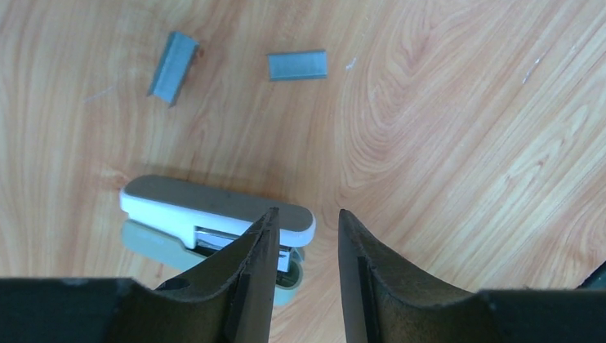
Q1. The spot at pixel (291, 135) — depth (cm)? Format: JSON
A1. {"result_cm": 19.2}

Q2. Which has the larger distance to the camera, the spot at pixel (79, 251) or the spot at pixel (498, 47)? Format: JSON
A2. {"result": "spot at pixel (79, 251)"}

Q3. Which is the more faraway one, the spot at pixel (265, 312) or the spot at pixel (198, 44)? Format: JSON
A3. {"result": "spot at pixel (198, 44)"}

